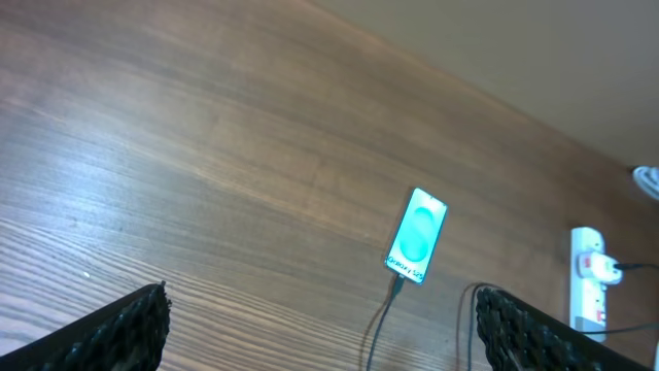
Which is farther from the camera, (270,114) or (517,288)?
(517,288)

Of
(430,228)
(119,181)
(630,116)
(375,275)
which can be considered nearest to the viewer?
(119,181)

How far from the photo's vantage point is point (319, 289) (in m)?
0.468

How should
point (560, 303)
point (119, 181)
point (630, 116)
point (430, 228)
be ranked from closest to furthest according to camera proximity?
point (119, 181), point (430, 228), point (560, 303), point (630, 116)

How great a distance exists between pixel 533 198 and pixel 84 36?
804 mm

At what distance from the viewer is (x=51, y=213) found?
390 millimetres

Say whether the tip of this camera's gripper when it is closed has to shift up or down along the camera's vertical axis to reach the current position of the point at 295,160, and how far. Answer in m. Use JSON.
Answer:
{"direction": "up", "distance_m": 0.074}

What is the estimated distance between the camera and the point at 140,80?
0.469 metres

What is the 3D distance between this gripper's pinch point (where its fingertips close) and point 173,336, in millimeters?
383

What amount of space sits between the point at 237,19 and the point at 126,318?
0.574 metres

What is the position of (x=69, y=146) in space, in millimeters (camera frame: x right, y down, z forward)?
(-328, -50, 416)

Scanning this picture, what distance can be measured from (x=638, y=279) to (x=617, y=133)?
0.308m

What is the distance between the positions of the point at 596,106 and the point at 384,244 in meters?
0.521

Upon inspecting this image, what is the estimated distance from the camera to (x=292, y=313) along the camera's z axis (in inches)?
17.62

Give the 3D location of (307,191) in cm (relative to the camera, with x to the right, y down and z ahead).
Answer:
(-3.4, 0.7, 50.4)

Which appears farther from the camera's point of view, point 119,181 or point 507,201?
point 507,201

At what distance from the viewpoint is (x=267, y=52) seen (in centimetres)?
55.0

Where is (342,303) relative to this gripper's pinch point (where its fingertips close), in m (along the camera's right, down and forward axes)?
(0.018, 0.132, 0.378)

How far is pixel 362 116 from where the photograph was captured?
0.575 meters

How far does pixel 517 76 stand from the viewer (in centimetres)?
63.7

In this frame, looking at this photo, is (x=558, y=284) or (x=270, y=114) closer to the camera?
(x=270, y=114)

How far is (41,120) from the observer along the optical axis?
1.359 ft

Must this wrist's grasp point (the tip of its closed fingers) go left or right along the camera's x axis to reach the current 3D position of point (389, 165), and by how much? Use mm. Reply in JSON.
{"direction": "right", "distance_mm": 101}

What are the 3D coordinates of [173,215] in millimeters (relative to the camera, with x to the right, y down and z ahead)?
(-204, 38, 433)

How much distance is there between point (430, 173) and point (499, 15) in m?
0.278

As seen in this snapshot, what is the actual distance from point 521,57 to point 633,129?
311mm

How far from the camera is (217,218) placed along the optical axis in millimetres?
450
